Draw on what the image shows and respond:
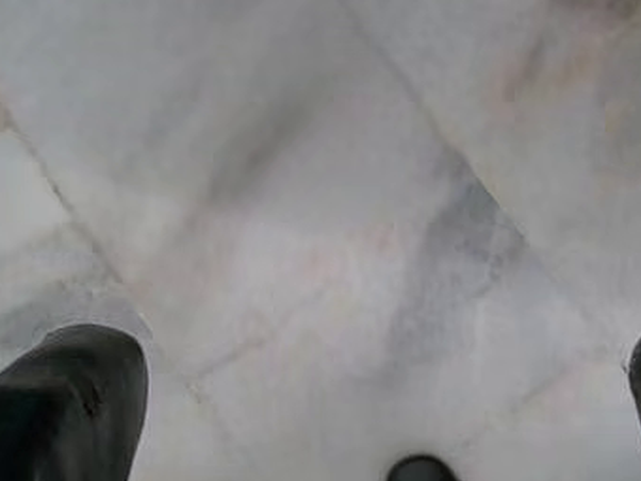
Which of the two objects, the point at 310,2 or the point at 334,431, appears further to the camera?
the point at 310,2

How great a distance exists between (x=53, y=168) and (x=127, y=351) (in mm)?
677

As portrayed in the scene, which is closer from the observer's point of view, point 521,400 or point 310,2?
point 521,400

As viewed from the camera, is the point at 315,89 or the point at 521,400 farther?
the point at 315,89

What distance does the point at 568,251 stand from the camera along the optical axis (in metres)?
0.679

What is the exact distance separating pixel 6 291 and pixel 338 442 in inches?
13.11

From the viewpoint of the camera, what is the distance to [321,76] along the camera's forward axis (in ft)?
2.381

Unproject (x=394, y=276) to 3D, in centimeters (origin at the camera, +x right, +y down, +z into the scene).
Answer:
(6.6, 3.3, 68.2)

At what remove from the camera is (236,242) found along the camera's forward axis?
2.294 ft

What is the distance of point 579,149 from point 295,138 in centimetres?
25.7

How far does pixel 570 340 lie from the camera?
66.4cm

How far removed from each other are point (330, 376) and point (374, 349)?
0.146 feet

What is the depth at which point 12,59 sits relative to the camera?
755 millimetres

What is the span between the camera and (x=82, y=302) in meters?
0.702

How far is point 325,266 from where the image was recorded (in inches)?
27.07

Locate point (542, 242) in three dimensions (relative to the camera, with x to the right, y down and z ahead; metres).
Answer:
(0.197, 0.003, 0.682)

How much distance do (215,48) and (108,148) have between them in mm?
136

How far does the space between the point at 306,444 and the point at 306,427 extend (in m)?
0.015

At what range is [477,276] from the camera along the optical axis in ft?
2.224

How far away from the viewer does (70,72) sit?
2.450 ft

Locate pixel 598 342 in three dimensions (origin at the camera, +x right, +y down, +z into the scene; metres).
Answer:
(0.243, 0.089, 0.662)
